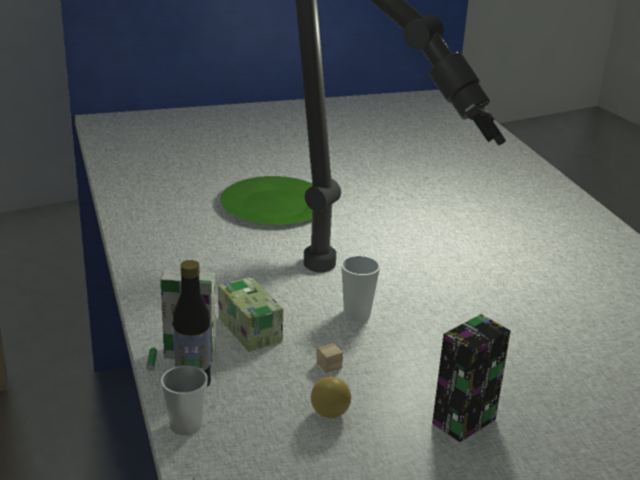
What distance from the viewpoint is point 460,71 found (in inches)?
63.74

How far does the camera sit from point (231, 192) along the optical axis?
7.284 feet

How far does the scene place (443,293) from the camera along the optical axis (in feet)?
6.184

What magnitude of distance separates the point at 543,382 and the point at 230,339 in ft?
1.850

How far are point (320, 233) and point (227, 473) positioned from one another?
24.95 inches

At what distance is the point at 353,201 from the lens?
2.236 meters

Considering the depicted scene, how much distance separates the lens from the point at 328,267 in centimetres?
193.3

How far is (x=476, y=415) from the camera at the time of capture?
4.887 ft

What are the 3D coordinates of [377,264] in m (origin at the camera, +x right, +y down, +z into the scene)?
(0.108, 0.046, 1.761)

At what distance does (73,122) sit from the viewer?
265.5 centimetres

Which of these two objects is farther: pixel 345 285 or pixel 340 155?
pixel 340 155

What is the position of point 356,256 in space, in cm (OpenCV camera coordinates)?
(6.9, 3.1, 178.0)

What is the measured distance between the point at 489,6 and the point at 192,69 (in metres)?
2.557

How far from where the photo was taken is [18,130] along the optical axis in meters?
3.901

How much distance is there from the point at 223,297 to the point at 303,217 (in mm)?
449

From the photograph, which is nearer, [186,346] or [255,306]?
[186,346]

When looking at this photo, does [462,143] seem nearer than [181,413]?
No
